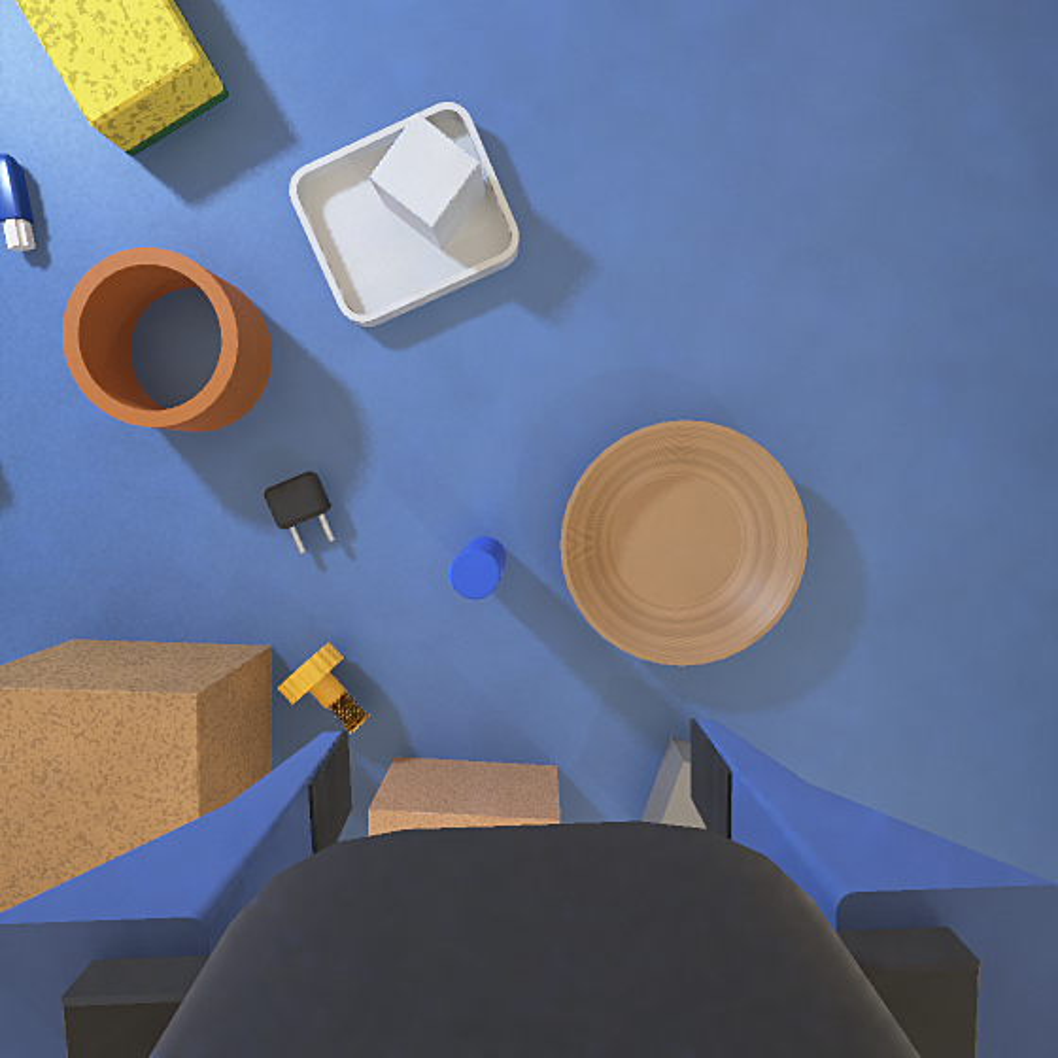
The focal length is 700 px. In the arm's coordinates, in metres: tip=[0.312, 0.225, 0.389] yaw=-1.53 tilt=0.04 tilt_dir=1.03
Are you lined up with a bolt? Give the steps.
Bolt: at (324, 686)
Where the gripper would land: (532, 561)
Error right in the picture ≈ -0.122 m
Error up in the picture ≈ -0.067 m
Picture right, in the arm's axes = (cos(yaw), sin(yaw)) = (cos(-1.53), sin(-1.53)) = (0.041, -0.999)
Picture up, in the arm's axes = (-sin(yaw), cos(yaw)) = (0.999, 0.041)
Move = error right × picture right + error up × picture up = -0.122 × (0.041, -0.999) + (-0.067) × (0.999, 0.041) = (-0.072, 0.119) m
Target = tip + move = (0.312, 0.225) + (-0.072, 0.119) = (0.240, 0.344) m
Distance to move = √((-0.072)² + 0.119²) = 0.139 m
Lined up (within 0.02 m)? 0.139 ≥ 0.02, so no
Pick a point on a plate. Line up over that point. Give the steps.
Plate: at (684, 543)
Where the gripper would land: (532, 561)
Error right in the picture ≈ 0.091 m
Error up in the picture ≈ 0.009 m
Picture right, in the arm's axes = (cos(yaw), sin(yaw)) = (cos(-1.53), sin(-1.53)) = (0.041, -0.999)
Picture up, in the arm's axes = (-sin(yaw), cos(yaw)) = (0.999, 0.041)
Move = error right × picture right + error up × picture up = 0.091 × (0.041, -0.999) + 0.009 × (0.999, 0.041) = (0.013, -0.091) m
Target = tip + move = (0.312, 0.225) + (0.013, -0.091) = (0.325, 0.134) m
Distance to move = √(0.013² + (-0.091)²) = 0.092 m
Lined up to begin with (within 0.02 m)? 0.092 ≥ 0.02, so no
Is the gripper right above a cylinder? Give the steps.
Cylinder: at (478, 567)
Where the gripper would land: (532, 561)
Error right in the picture ≈ -0.026 m
Error up in the picture ≈ 0.006 m
Picture right, in the arm's axes = (cos(yaw), sin(yaw)) = (cos(-1.53), sin(-1.53)) = (0.041, -0.999)
Picture up, in the arm's axes = (-sin(yaw), cos(yaw)) = (0.999, 0.041)
Move = error right × picture right + error up × picture up = -0.026 × (0.041, -0.999) + 0.006 × (0.999, 0.041) = (0.005, 0.026) m
Target = tip + move = (0.312, 0.225) + (0.005, 0.026) = (0.317, 0.251) m
Distance to move = √(0.005² + 0.026²) = 0.026 m
Lined up (within 0.02 m)? 0.026 ≥ 0.02, so no
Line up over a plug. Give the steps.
Plug: at (299, 505)
Where the gripper would land: (532, 561)
Error right in the picture ≈ -0.135 m
Error up in the picture ≈ 0.038 m
Picture right, in the arm's axes = (cos(yaw), sin(yaw)) = (cos(-1.53), sin(-1.53)) = (0.041, -0.999)
Picture up, in the arm's axes = (-sin(yaw), cos(yaw)) = (0.999, 0.041)
Move = error right × picture right + error up × picture up = -0.135 × (0.041, -0.999) + 0.038 × (0.999, 0.041) = (0.032, 0.136) m
Target = tip + move = (0.312, 0.225) + (0.032, 0.136) = (0.344, 0.361) m
Distance to move = √(0.032² + 0.136²) = 0.140 m
Lined up to begin with (within 0.02 m)? 0.140 ≥ 0.02, so no
